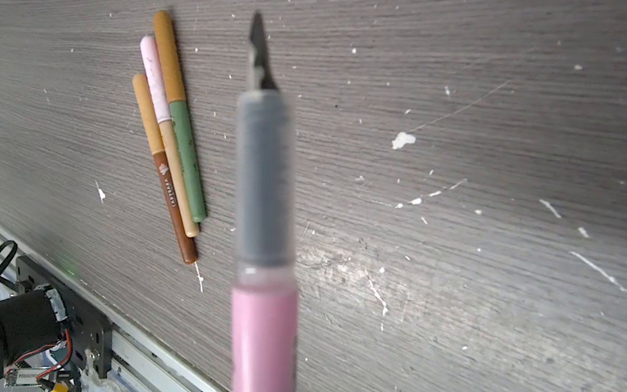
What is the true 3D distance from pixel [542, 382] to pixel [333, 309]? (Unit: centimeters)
10.0
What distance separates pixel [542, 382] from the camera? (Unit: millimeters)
174
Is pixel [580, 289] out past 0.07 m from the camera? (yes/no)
yes
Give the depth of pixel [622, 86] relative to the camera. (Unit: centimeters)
15.1
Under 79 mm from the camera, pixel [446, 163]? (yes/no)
no
